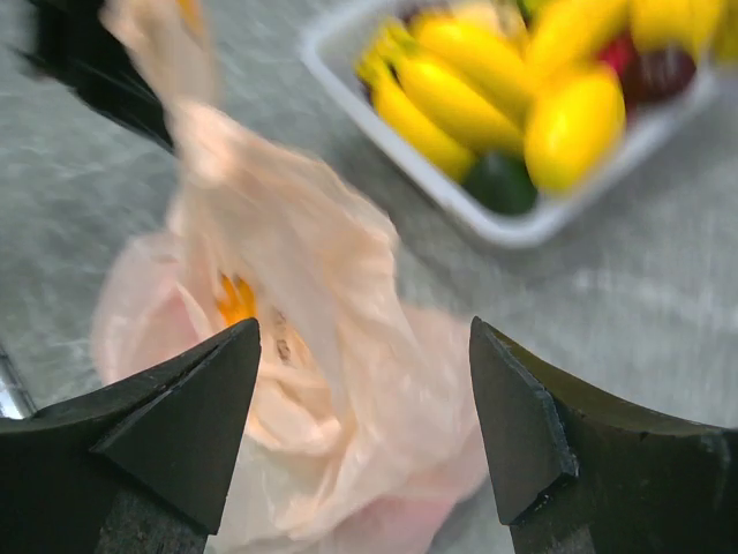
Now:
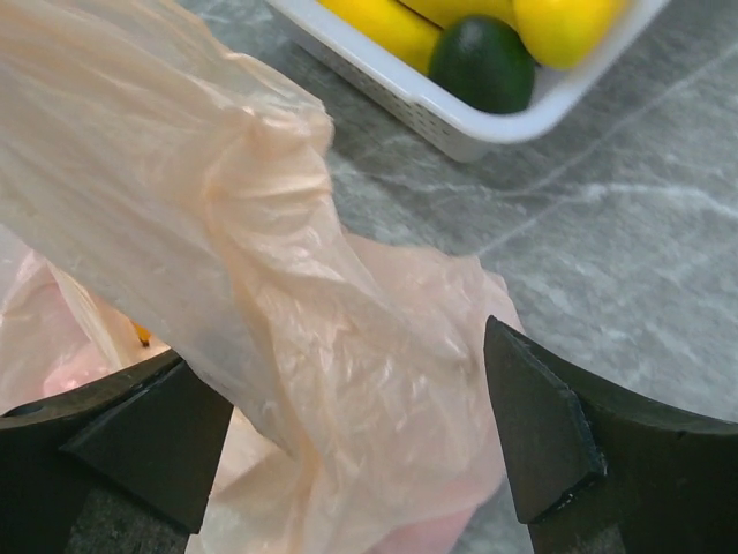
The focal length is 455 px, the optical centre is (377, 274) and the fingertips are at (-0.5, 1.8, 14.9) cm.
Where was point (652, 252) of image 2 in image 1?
[624, 333]
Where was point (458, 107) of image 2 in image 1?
[479, 210]
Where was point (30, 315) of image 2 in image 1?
[161, 320]
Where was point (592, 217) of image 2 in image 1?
[577, 301]
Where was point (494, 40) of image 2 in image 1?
[509, 171]
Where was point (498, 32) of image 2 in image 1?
[512, 166]
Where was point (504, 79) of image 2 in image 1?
[514, 195]
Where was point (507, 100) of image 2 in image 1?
[516, 210]
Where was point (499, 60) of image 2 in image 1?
[512, 183]
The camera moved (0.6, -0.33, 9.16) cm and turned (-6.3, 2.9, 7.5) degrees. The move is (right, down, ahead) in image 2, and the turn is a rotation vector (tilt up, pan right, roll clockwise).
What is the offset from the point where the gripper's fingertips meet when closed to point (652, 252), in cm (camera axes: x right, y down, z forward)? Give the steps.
Same point in image 1: (624, 333)
Lens distortion: small
Without the rotation = (624, 333) rotated by (6.3, -2.9, -7.5) degrees = (596, 252)
Parallax in x = 596 - 652 = -56 px
Pixels from centre = 596 - 377 = 219 px
Depth = (focal length · move right - pixels from centre · move ahead) / parallax = (455 · 0.6 - 219 · 9.16) / (-56) = (273 - 2006.04) / (-56) = -1733.04 / (-56) = 30.9 cm
Right of the camera ≈ 18.9 cm
Down from the camera ≈ -1.6 cm
Offset = (right, down, depth) - fingertips = (18.9, -1.6, 30.9) - (-0.5, 1.8, 14.9) = (19.4, -3.4, 16.0) cm
Between the fingers? no
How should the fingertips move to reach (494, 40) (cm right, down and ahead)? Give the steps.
Same point in image 1: (509, 171)
Lens distortion: small
Without the rotation = (509, 171) rotated by (6.3, -2.9, -7.5) degrees = (470, 103)
Parallax in y = 103 - 40 = 63 px
Pixels from centre = 103 - 274 = -171 px
Depth = (focal length · move down - pixels from centre · move ahead) / parallax = (455 · (-0.33) - (-171) · 9.16) / 63 = (-150.15 - (-1566.36)) / 63 = 1416.21 / 63 = 22.5 cm
Right of the camera = (x - centre x) · depth / focal length = (494 - 377) · 22.5 / 455 = 5.8 cm
Down from the camera = (y - centre y) · depth / focal length = (40 - 274) · 22.5 / 455 = -11.6 cm
Offset = (right, down, depth) - fingertips = (5.8, -11.6, 22.5) - (-0.5, 1.8, 14.9) = (6.3, -13.4, 7.6) cm
Between the fingers? no
